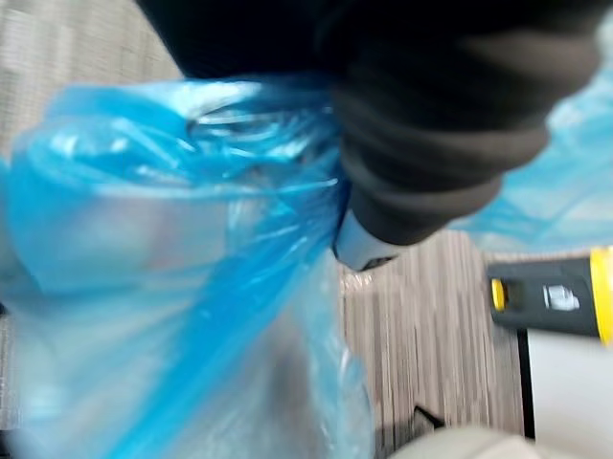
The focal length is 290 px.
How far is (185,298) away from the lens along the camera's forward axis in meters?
0.108

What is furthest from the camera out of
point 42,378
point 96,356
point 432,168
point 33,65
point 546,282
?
point 546,282

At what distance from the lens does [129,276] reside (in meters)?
0.101

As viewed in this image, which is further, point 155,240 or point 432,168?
point 155,240

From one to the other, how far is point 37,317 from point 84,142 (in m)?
0.061

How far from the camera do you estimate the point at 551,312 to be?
1.090 metres

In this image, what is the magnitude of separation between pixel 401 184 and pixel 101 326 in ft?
0.359

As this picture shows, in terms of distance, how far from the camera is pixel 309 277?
10.5cm

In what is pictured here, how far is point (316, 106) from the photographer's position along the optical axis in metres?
0.074

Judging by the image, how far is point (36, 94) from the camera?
1.534 feet

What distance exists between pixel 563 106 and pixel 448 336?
123.9 centimetres

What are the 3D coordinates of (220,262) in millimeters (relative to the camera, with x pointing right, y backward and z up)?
(-33, -100, -9)

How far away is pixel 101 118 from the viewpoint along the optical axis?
0.084 meters

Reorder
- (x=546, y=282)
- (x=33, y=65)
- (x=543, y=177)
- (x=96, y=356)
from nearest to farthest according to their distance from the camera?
(x=543, y=177), (x=96, y=356), (x=33, y=65), (x=546, y=282)

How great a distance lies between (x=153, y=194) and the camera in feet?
0.290

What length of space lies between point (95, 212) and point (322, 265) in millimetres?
74

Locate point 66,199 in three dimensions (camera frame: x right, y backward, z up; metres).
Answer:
(-0.075, -0.088, 0.012)

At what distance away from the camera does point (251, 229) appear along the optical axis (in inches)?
3.66

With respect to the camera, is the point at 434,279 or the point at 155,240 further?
the point at 434,279

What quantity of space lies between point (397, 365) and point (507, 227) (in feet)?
3.162

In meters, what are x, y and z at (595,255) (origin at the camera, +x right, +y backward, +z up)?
(0.965, -0.994, -0.063)

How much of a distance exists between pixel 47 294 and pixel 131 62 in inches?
25.67

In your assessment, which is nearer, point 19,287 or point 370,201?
point 370,201
